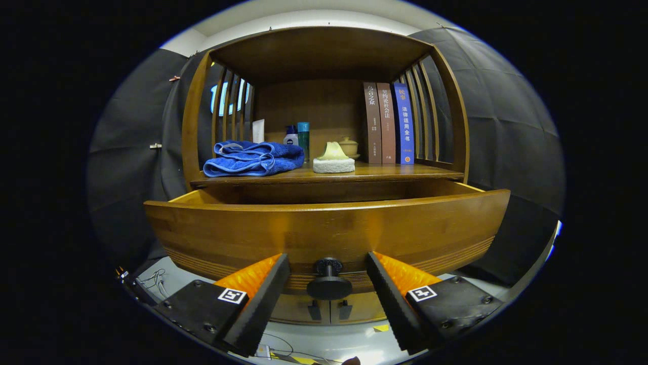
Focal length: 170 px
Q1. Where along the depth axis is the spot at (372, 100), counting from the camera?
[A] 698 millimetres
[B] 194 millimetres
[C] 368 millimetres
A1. C

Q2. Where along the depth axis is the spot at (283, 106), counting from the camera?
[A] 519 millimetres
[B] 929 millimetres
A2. A

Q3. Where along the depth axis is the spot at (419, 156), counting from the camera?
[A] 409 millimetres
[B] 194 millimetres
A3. A

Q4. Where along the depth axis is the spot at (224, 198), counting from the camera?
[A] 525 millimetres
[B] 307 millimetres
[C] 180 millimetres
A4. B

